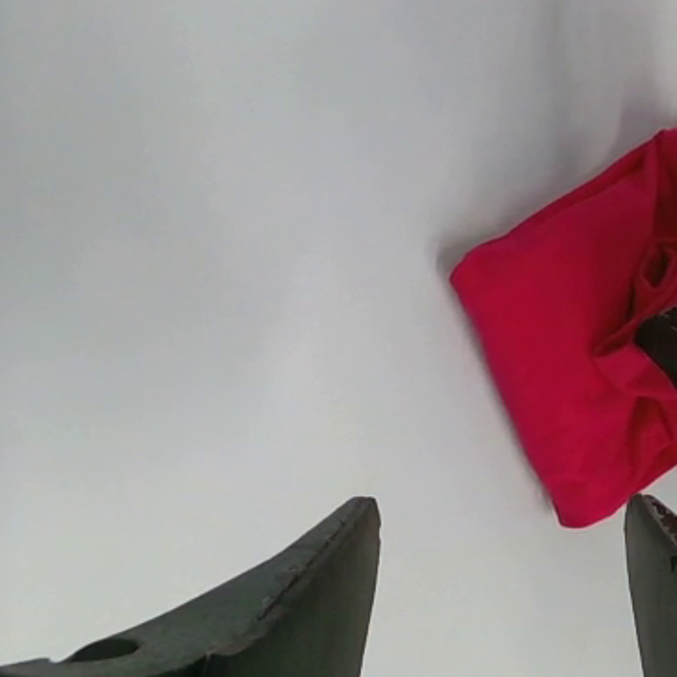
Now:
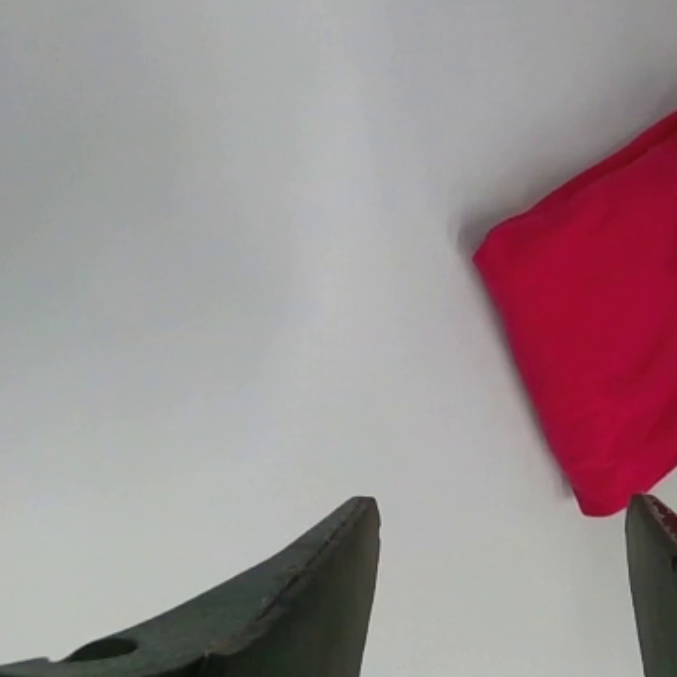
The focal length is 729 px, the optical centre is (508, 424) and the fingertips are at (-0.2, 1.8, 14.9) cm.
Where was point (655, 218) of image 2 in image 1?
[622, 245]
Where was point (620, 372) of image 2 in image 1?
[590, 390]
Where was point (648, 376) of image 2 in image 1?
[618, 394]
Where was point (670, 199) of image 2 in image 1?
[637, 228]
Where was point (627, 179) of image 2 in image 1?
[594, 208]
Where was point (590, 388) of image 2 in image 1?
[561, 403]
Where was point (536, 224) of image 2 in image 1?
[508, 247]
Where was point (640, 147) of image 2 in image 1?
[608, 179]
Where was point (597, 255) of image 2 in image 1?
[567, 277]
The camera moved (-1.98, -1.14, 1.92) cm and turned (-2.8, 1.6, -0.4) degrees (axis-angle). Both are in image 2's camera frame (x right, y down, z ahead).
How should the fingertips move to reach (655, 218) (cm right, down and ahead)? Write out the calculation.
In image 1: (622, 245)
Lens distortion: small
Without the rotation = (622, 245) rotated by (2.8, -1.6, 0.4) degrees = (604, 208)
Parallax in x = 604 - 655 = -51 px
Pixels from centre = 604 - 508 = 96 px
Depth = (focal length * move right - pixels from centre * move ahead) / parallax = (729 * (-1.98) - 96 * 1.92) / (-51) = (-1443.42 - 184.32) / (-51) = -1627.74 / (-51) = 31.9 cm
Right of the camera = (x - centre x) * depth / focal length = (655 - 508) * 31.9 / 729 = 6.4 cm
Down from the camera = (y - centre y) * depth / focal length = (218 - 424) * 31.9 / 729 = -9.0 cm
Offset = (right, down, depth) - fingertips = (6.4, -9.0, 31.9) - (-0.2, 1.8, 14.9) = (6.6, -10.8, 17.0) cm
Between the fingers? no
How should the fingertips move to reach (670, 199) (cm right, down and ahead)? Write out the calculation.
In image 1: (637, 228)
Lens distortion: small
Without the rotation = (637, 228) rotated by (2.8, -1.6, 0.4) degrees = (619, 191)
Parallax in x = 619 - 670 = -51 px
Pixels from centre = 619 - 508 = 111 px
Depth = (focal length * move right - pixels from centre * move ahead) / parallax = (729 * (-1.98) - 111 * 1.92) / (-51) = (-1443.42 - 213.12) / (-51) = -1656.54 / (-51) = 32.5 cm
Right of the camera = (x - centre x) * depth / focal length = (670 - 508) * 32.5 / 729 = 7.2 cm
Down from the camera = (y - centre y) * depth / focal length = (199 - 424) * 32.5 / 729 = -10.0 cm
Offset = (right, down, depth) - fingertips = (7.2, -10.0, 32.5) - (-0.2, 1.8, 14.9) = (7.4, -11.8, 17.6) cm
Between the fingers? no
